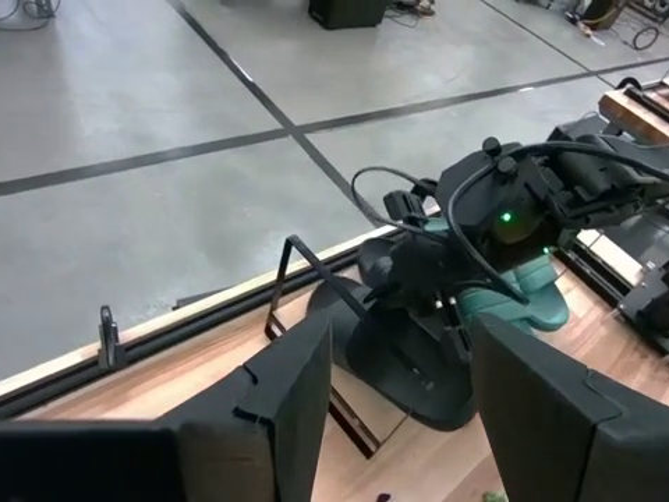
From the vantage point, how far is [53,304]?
146.4 cm

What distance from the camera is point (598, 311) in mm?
777

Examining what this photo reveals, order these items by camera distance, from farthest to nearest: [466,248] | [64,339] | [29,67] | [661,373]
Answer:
[29,67]
[64,339]
[661,373]
[466,248]

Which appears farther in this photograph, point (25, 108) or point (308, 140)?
point (308, 140)

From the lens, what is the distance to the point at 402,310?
56.4 cm

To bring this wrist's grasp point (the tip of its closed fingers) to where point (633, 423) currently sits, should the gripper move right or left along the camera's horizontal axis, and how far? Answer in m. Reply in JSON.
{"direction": "right", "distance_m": 0.021}

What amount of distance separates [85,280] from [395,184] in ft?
4.840

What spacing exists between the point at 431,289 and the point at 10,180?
6.132 ft

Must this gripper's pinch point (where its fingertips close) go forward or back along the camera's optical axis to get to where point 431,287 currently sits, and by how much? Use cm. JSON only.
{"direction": "forward", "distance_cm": 32.4}

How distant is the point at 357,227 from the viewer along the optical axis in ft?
6.799

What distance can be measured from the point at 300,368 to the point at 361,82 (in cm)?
321.3

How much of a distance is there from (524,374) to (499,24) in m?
5.735

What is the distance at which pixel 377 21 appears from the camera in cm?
376.9

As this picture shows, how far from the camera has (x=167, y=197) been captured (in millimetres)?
1896

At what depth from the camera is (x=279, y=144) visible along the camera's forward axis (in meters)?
2.353

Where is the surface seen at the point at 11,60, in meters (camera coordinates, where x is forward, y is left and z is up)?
(2.240, 1.523, 0.901)

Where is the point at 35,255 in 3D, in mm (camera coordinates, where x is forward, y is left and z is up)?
(1562, 991, -17)

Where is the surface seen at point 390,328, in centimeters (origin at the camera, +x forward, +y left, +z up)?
(54.6, -6.9, -9.4)

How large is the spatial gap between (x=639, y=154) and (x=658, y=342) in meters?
0.515

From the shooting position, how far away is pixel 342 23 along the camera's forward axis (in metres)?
3.561

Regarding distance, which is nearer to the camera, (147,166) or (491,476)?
(491,476)

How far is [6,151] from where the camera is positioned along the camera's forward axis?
1838mm

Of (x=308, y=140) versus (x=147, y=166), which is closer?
(x=147, y=166)

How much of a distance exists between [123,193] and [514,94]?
314.2 cm

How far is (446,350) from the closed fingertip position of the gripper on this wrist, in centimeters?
35.0

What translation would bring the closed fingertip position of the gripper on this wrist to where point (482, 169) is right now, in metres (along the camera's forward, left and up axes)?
(0.251, -0.103, 0.086)

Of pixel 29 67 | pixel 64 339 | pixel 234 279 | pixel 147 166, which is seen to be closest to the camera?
pixel 64 339
